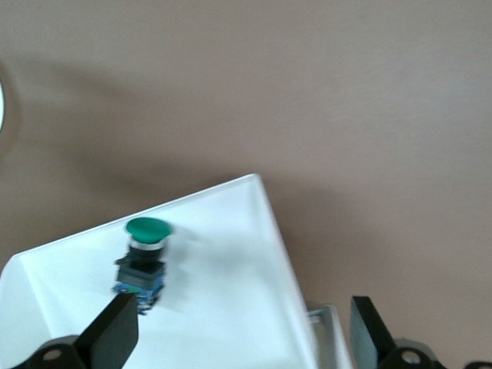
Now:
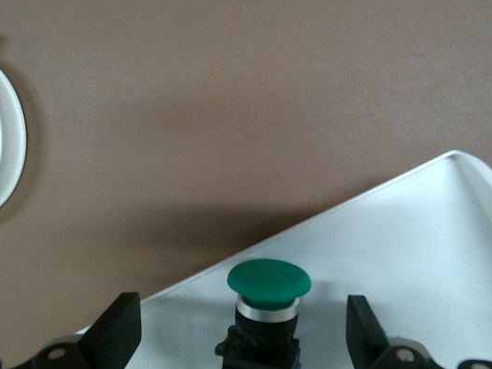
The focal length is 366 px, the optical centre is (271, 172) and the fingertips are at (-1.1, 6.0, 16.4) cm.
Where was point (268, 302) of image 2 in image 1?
[146, 240]
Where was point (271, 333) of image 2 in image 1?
[146, 255]
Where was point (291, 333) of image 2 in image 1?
[158, 257]
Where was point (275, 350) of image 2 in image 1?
[147, 264]
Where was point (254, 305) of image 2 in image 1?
[138, 241]
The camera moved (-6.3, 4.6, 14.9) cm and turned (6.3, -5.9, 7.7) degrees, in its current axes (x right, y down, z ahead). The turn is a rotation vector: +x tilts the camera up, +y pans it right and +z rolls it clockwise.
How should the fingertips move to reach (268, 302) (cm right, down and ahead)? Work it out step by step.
In image 1: (146, 240)
Lens distortion: small
With the camera's turn undone = (146, 240) rotated by (-6.3, 5.9, -7.7) degrees = (197, 294)
Parallax in x = 197 - 268 = -71 px
Pixels from centre = 197 - 271 = -74 px
Depth = (focal length * move right - pixels from centre * move ahead) / parallax = (366 * (-6.3) - (-74) * 14.9) / (-71) = (-2305.8 - (-1102.6)) / (-71) = -1203.2 / (-71) = 16.9 cm
Right of the camera = (x - centre x) * depth / focal length = (268 - 271) * 16.9 / 366 = -0.1 cm
Down from the camera = (y - centre y) * depth / focal length = (302 - 172) * 16.9 / 366 = 6.0 cm
Offset = (right, down, depth) - fingertips = (-0.1, 6.0, 16.9) - (-1.1, 6.0, 16.4) = (1.0, 0.0, 0.5) cm
Between the fingers? maybe
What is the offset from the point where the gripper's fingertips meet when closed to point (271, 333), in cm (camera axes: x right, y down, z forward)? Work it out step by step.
In image 1: (146, 255)
Lens distortion: small
With the camera's turn undone = (146, 255) rotated by (-6.3, 5.9, -7.7) degrees = (198, 309)
Parallax in x = 198 - 271 = -73 px
Pixels from centre = 198 - 271 = -73 px
Depth = (focal length * move right - pixels from centre * move ahead) / parallax = (366 * (-6.3) - (-73) * 14.9) / (-73) = (-2305.8 - (-1087.7)) / (-73) = -1218.1 / (-73) = 16.7 cm
Right of the camera = (x - centre x) * depth / focal length = (271 - 271) * 16.7 / 366 = 0.0 cm
Down from the camera = (y - centre y) * depth / focal length = (333 - 172) * 16.7 / 366 = 7.3 cm
Offset = (right, down, depth) - fingertips = (0.0, 7.3, 16.7) - (-1.1, 6.0, 16.4) = (1.1, 1.3, 0.3) cm
Between the fingers? maybe
